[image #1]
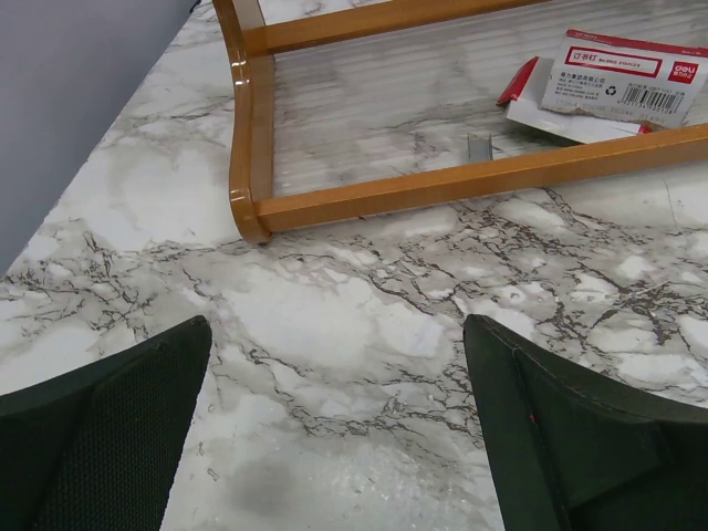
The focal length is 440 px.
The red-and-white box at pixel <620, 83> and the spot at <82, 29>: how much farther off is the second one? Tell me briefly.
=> Around 118 millimeters, I think.
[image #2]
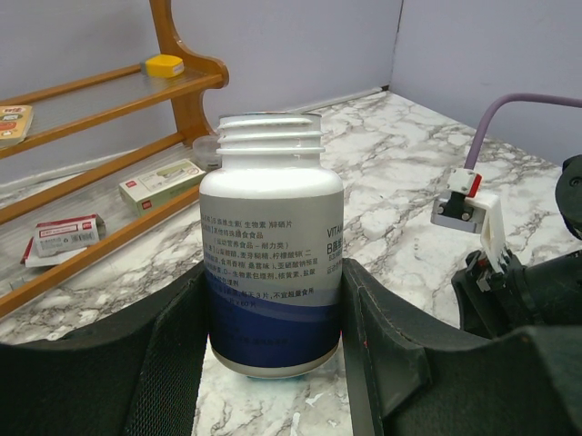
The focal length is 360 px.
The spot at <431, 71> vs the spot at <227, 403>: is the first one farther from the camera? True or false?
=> True
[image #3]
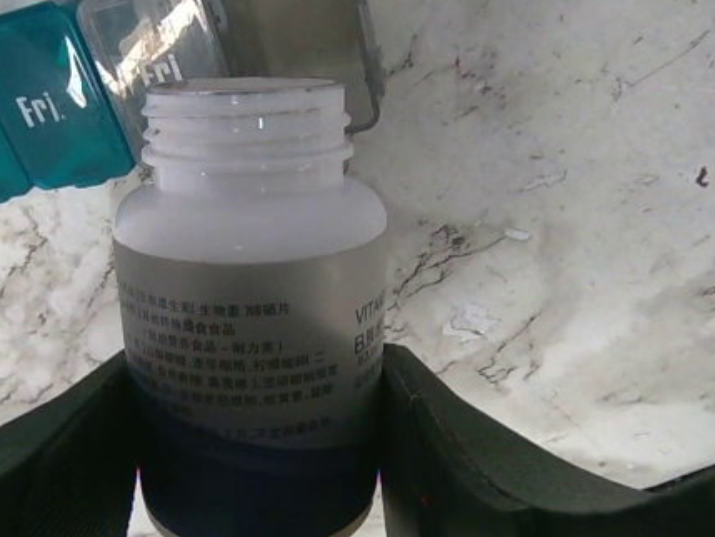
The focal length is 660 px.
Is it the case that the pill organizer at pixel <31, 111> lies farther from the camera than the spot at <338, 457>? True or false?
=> True
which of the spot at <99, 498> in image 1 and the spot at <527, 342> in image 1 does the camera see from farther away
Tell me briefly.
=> The spot at <527, 342> in image 1 sits farther back.
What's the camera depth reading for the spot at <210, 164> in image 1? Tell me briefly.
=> About 284 millimeters.
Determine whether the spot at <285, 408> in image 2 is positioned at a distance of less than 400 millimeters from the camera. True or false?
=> True
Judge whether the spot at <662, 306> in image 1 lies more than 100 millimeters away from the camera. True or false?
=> True
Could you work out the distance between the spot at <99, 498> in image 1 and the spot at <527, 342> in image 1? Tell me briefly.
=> My estimate is 104 millimeters.
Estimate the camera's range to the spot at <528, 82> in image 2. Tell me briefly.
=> About 678 millimeters from the camera.
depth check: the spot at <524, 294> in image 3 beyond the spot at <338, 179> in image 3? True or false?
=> True
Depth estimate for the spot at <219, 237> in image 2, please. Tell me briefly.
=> It's roughly 111 millimeters from the lens.
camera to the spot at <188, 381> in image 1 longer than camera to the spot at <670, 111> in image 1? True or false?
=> False
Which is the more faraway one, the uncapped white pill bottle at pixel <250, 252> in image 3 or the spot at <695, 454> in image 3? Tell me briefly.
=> That would be the spot at <695, 454> in image 3.
